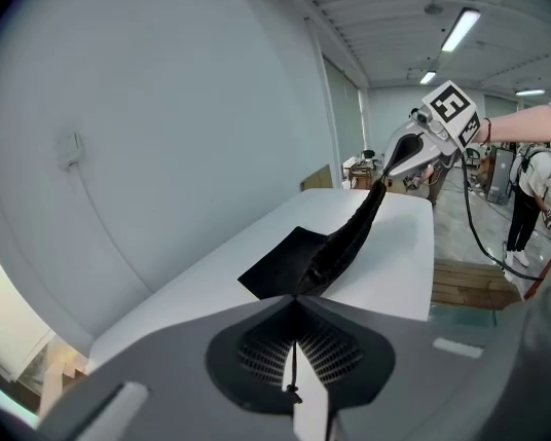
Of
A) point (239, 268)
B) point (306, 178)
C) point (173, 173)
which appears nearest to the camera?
point (239, 268)

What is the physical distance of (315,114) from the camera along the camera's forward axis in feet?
4.128

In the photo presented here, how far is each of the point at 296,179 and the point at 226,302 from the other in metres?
0.983

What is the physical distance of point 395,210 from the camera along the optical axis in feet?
1.494

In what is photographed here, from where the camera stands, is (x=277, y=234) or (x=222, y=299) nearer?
(x=222, y=299)

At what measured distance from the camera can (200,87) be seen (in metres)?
0.510

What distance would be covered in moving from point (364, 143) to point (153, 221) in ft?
17.551

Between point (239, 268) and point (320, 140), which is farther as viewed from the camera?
point (320, 140)

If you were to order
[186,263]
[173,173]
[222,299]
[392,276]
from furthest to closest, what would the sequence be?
[186,263] → [173,173] → [222,299] → [392,276]

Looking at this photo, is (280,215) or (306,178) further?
(306,178)

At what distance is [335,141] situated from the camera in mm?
1646

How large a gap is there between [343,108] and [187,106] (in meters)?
3.219

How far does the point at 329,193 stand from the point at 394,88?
220.08 inches

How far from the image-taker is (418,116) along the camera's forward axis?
166 millimetres

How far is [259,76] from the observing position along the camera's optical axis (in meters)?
0.717

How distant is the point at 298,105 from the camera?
1045 millimetres

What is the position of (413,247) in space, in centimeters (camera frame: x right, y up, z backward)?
(34.8, -7.1, -30.0)

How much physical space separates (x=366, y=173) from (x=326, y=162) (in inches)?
47.17

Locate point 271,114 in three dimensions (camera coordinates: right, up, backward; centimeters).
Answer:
(-3.5, 66.2, -85.2)

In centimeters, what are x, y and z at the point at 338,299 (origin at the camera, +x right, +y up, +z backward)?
(12.3, -16.0, -27.3)

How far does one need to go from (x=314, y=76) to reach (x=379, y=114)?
13.585 feet

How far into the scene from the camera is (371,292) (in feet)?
0.848

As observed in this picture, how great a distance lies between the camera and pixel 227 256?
512 millimetres
